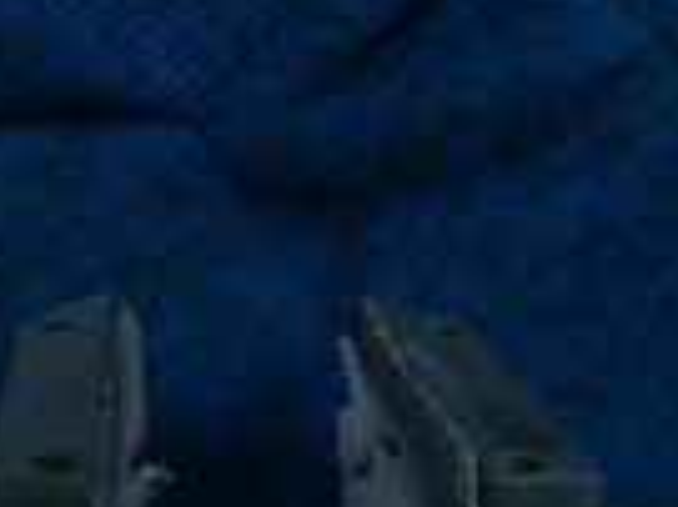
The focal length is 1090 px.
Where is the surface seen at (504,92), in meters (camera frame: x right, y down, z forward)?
(0.018, -0.018, 0.132)

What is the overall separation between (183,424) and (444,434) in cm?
2.7

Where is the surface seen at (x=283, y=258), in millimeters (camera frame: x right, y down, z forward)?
(-6, 1, 114)

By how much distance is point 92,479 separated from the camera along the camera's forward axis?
0.234 ft

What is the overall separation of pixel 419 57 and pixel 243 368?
0.05 m

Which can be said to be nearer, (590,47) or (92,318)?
(92,318)

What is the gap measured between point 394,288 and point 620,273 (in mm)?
23

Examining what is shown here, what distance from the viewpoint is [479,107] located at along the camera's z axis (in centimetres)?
13.0

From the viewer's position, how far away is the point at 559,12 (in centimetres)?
14.2

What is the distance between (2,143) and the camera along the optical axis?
0.12 meters

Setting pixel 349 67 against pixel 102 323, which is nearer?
pixel 102 323

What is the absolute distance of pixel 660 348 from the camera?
0.368ft

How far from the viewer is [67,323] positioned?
90 millimetres

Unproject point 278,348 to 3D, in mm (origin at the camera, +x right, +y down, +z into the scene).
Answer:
(-6, 9, 104)

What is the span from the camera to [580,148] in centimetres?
13.0

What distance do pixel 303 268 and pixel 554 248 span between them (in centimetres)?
2.7

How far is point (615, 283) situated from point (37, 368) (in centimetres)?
6.2

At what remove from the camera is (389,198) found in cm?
12.2

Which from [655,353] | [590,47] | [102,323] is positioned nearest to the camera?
[102,323]

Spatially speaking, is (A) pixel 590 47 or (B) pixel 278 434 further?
(A) pixel 590 47

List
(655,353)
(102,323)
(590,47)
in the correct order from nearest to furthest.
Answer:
(102,323) < (655,353) < (590,47)

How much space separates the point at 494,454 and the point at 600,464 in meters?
0.03

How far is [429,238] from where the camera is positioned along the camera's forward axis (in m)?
0.12
